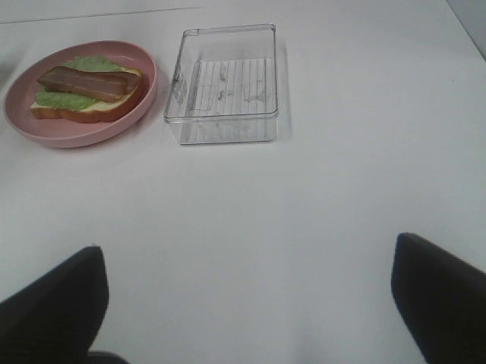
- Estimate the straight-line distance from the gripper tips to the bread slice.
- 16.5 inches
